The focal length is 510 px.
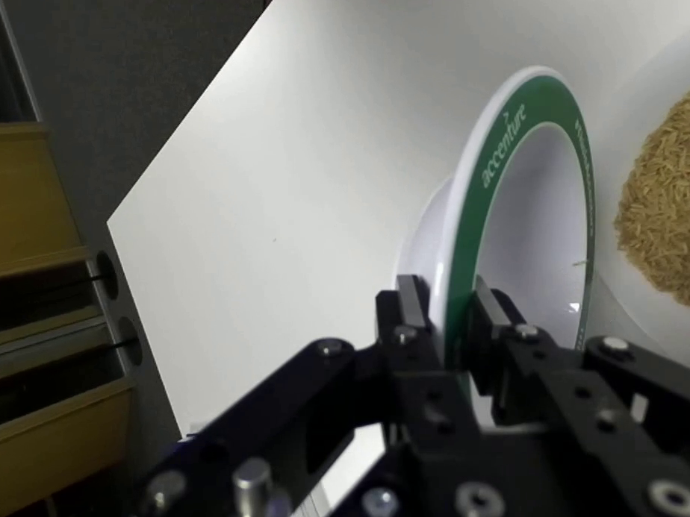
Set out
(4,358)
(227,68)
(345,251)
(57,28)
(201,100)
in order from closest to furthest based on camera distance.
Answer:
(345,251), (227,68), (201,100), (57,28), (4,358)

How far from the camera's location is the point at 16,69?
13.287 feet

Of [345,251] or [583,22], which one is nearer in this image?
[583,22]

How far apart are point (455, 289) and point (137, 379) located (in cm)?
399.0

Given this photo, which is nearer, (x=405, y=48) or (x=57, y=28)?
(x=405, y=48)

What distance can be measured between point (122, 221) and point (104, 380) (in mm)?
3419

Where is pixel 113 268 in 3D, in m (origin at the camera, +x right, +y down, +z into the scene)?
(-1.595, 0.071, 3.515)

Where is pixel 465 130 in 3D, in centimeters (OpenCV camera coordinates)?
(10.2, -10.8, 43.1)

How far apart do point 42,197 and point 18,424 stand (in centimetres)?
158.3

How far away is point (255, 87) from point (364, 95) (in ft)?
0.601

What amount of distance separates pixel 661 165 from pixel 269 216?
0.455 m

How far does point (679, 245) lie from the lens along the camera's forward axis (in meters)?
0.318

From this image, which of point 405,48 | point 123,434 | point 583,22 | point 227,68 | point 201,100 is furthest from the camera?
point 123,434

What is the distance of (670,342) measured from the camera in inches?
12.90

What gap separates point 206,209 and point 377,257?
35.1cm

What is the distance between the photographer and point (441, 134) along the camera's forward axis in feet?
1.472

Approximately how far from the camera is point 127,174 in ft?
9.788

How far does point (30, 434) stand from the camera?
3.332m

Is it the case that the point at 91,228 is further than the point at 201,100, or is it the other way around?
the point at 91,228

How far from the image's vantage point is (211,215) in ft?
2.528

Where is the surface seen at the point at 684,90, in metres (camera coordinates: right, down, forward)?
(0.202, -0.100, 0.306)

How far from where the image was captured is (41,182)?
3.722 metres

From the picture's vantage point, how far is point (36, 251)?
11.855 feet
